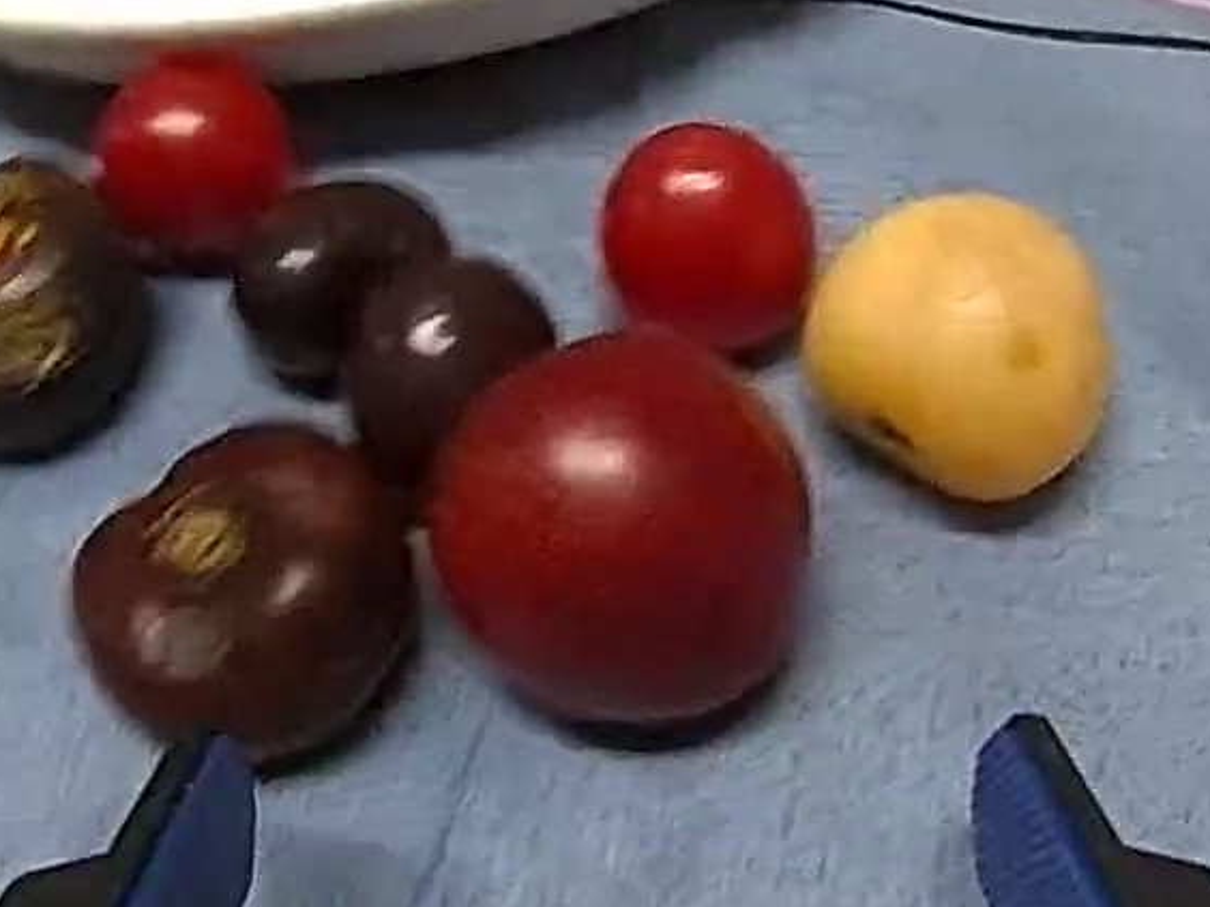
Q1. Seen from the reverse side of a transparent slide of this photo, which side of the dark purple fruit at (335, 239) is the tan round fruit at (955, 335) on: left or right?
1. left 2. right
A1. 1. left

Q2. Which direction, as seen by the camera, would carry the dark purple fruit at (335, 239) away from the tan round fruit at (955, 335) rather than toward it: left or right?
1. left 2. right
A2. 1. left

